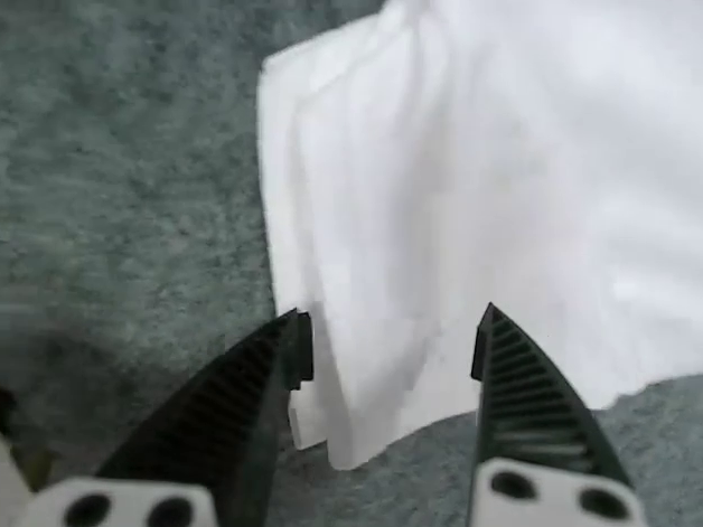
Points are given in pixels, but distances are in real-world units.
- How far would I have to move to get from the spot at pixel (310, 269) to the spot at pixel (262, 453) in a straight line?
- 5 cm
- What's the range from the camera to the spot at pixel (528, 94)?
- 13 cm
- When you look at this photo, can you tell me which of the two, the spot at pixel (310, 269) or the spot at pixel (24, 252), is positioned farther away from the camera that took it?
- The spot at pixel (310, 269)
- Estimate depth: the white shirt seen at (440, 222).
- 14 cm
- Which is farther out, the spot at pixel (386, 349) or the spot at pixel (262, 453)?
- The spot at pixel (386, 349)
